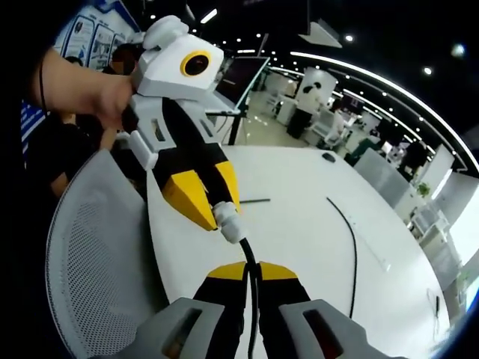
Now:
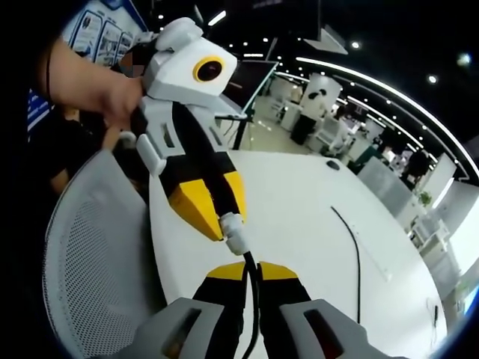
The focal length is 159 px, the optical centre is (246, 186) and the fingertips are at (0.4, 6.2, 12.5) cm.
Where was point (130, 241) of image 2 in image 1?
[130, 240]
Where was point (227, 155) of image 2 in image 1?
[218, 146]
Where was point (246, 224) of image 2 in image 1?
[241, 215]
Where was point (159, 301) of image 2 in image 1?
[161, 297]
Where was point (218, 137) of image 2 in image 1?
[209, 129]
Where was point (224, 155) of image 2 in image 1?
[216, 146]
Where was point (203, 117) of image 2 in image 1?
[193, 110]
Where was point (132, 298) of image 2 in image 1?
[134, 297]
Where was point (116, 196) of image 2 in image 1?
[115, 195]
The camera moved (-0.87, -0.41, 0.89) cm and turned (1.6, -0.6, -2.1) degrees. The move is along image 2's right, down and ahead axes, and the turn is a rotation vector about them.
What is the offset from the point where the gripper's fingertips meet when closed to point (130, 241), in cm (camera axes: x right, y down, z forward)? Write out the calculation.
In image 1: (130, 240)
Lens distortion: too large to triangulate
Depth ≈ 22.1 cm
Right of the camera ≈ -21.4 cm
Down from the camera ≈ 10.3 cm
Offset = (right, down, depth) − fingertips = (-21.4, 10.3, 22.1) − (0.4, 6.2, 12.5) = (-21.8, 4.1, 9.6) cm
Is that point where the fingertips would close? no
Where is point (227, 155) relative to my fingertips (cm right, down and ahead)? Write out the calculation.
In image 1: (218, 146)
Lens distortion: small
Corrected for the turn = (218, 146) rotated by (-1.6, 0.6, 2.1) degrees = (221, 150)
Disparity in x = 221 − 227 = -6 px, too small to triangulate
Depth ≈ 13.8 cm
Right of the camera = (x − centre x) × depth / focal length = (227 − 246) × 13.8 / 159 = -1.6 cm
Down from the camera = (y − centre y) × depth / focal length = (155 − 186) × 13.8 / 159 = -2.7 cm
Offset = (right, down, depth) − fingertips = (-1.6, -2.7, 13.8) − (0.4, 6.2, 12.5) = (-2.0, -8.9, 1.3) cm
Is that point where the fingertips would close? no
